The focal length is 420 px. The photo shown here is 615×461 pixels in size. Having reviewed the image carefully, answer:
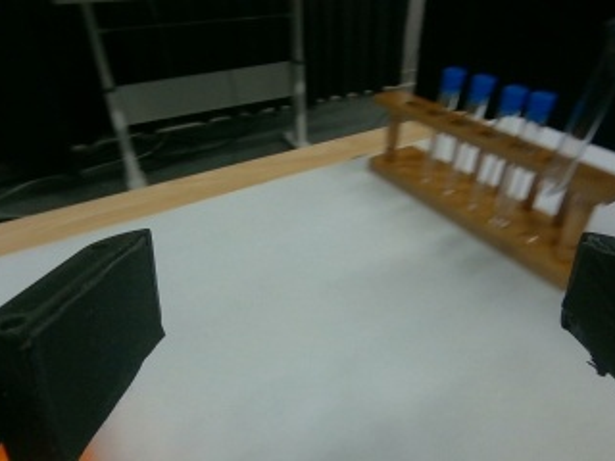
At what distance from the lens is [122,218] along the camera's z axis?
442 mm

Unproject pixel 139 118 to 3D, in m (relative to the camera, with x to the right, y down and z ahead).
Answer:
(-0.658, -0.441, 1.653)

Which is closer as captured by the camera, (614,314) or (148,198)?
(614,314)

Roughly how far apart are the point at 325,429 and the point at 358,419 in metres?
0.019

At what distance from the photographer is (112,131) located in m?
2.072

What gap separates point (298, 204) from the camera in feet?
1.372

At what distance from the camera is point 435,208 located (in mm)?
401

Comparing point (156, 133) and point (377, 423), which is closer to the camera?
point (377, 423)

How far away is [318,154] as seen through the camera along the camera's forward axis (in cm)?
55.7

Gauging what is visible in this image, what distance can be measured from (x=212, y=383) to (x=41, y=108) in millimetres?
1537

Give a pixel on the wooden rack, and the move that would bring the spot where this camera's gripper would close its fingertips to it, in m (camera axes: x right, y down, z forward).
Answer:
(498, 193), offset (0.162, -0.037, 0.265)

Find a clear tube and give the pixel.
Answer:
[575, 145]

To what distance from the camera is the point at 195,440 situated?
225 mm

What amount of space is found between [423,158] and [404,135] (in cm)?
15.3

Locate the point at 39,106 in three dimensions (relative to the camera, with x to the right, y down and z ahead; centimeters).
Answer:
(-90.6, -42.0, 143.2)

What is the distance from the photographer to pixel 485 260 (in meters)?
0.341

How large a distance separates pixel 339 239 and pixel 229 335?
13.3 centimetres

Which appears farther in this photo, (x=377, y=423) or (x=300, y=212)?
(x=300, y=212)

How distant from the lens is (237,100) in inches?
71.07
